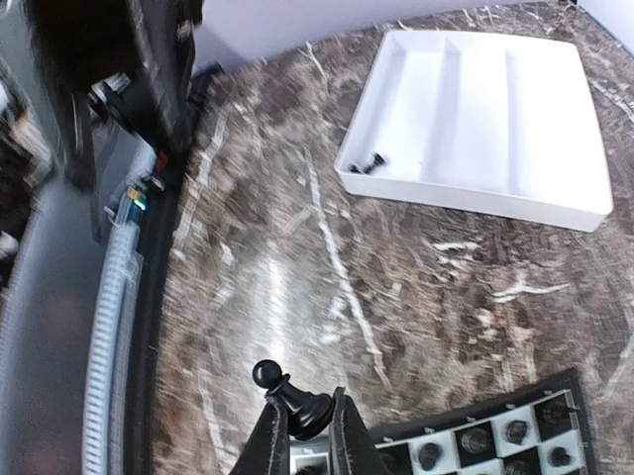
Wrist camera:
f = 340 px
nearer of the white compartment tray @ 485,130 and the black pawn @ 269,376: the black pawn
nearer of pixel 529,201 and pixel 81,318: pixel 529,201
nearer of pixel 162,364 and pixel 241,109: pixel 162,364
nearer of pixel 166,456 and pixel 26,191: pixel 166,456
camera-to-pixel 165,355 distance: 336 millimetres
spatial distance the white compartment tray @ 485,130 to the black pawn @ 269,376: 353 millimetres
